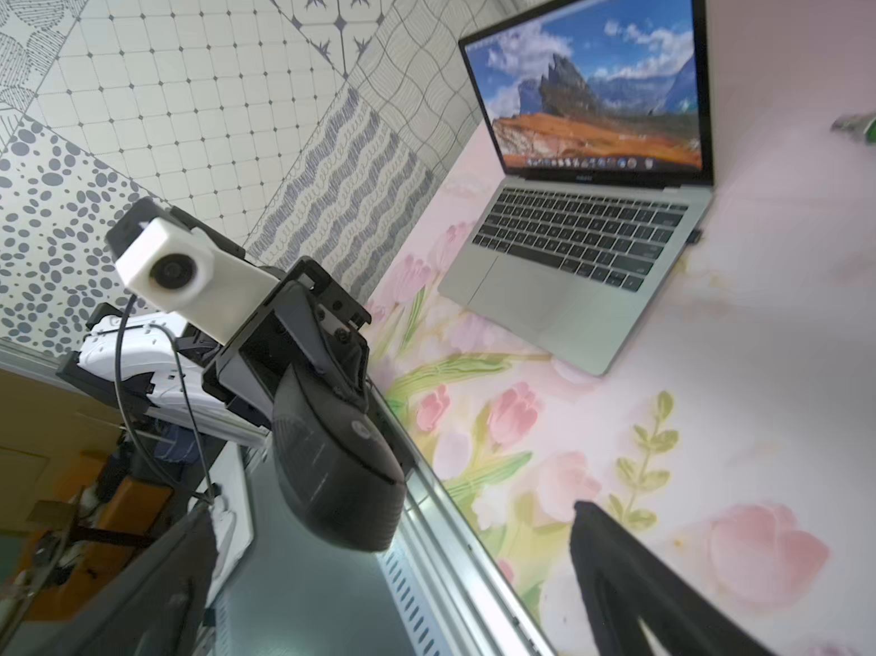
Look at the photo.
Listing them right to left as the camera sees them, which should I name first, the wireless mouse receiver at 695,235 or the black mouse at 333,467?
the wireless mouse receiver
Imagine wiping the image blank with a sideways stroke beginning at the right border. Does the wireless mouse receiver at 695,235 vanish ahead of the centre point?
yes
